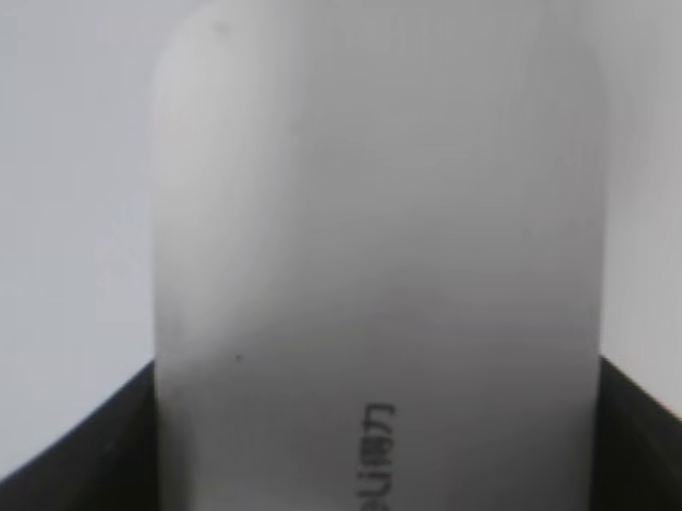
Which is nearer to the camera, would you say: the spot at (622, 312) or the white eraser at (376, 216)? The white eraser at (376, 216)
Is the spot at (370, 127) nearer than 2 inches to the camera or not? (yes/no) No
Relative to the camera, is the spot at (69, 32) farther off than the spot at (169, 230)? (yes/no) Yes
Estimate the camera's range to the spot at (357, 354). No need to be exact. Around 4 inches
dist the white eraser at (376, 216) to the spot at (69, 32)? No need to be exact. Around 8 inches
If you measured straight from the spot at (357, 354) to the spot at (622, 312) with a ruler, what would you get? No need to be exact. Around 7 inches
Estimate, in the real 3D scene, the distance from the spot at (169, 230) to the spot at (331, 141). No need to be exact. Around 1 inch
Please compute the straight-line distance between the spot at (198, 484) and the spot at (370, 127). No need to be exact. Around 2 inches
